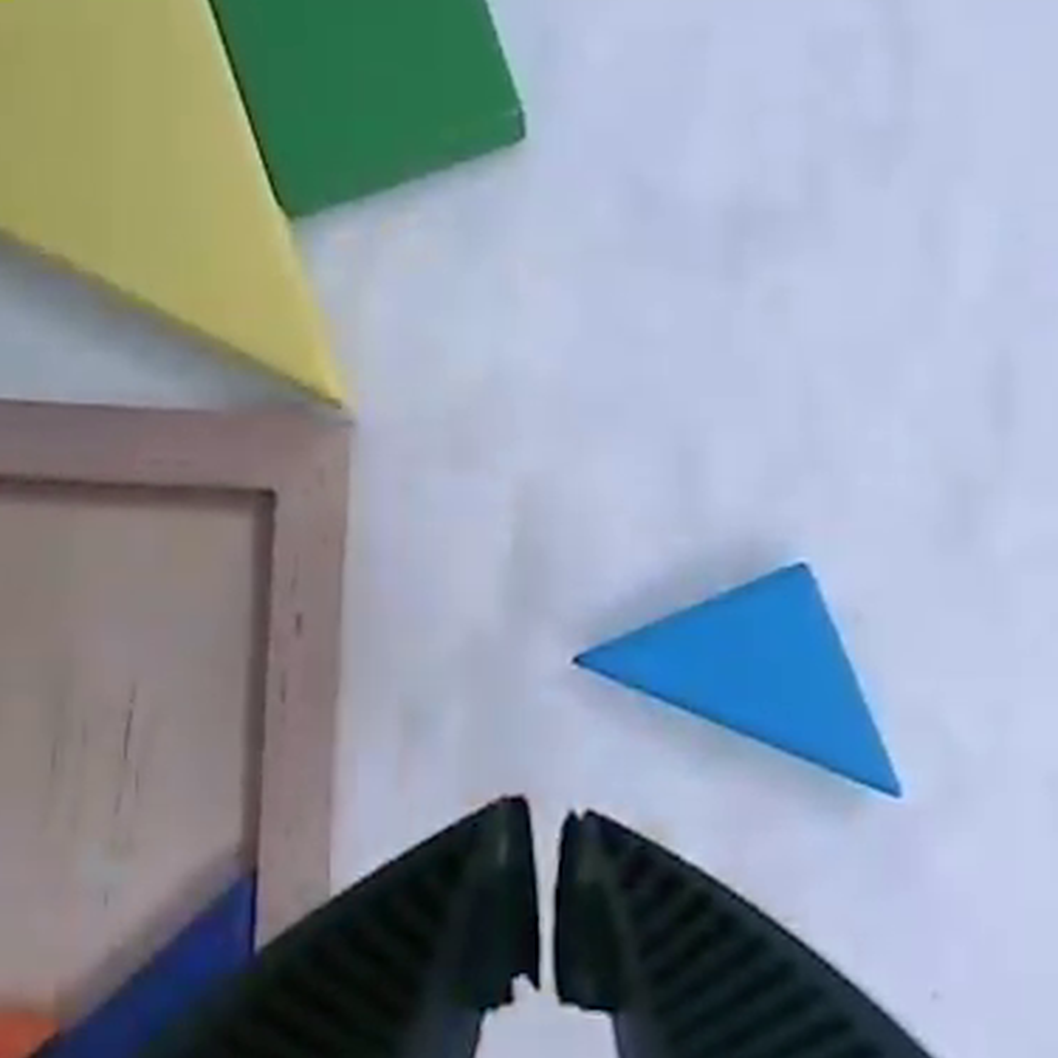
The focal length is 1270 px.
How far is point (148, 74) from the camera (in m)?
0.170
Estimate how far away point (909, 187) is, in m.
0.179
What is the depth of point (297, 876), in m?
0.179
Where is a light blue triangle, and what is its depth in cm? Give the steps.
Pixel: (763, 672)
Endpoints: (736, 732), (806, 563)
Size in pixels = sqrt((806 - 736)**2 + (732 - 563)**2) = 183 px
True size ~ 2.5 cm
Depth = focal length * true size / size in pixels = 1270 * 2.5 / 183 = 17.3 cm
